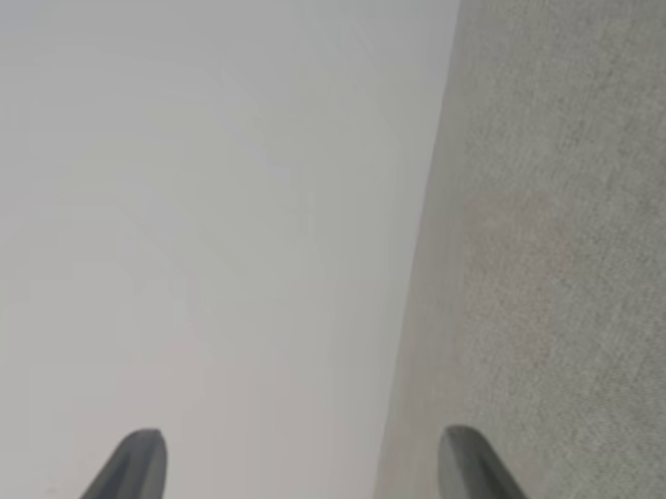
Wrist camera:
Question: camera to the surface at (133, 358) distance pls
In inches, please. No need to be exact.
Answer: 23 inches

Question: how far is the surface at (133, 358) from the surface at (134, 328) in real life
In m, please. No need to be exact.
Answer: 0.03 metres

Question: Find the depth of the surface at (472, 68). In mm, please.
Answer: 338 millimetres

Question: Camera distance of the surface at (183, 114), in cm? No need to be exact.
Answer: 54 centimetres

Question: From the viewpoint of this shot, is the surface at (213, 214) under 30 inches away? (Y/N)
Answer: Y

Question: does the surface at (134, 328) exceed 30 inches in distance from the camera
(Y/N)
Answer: N

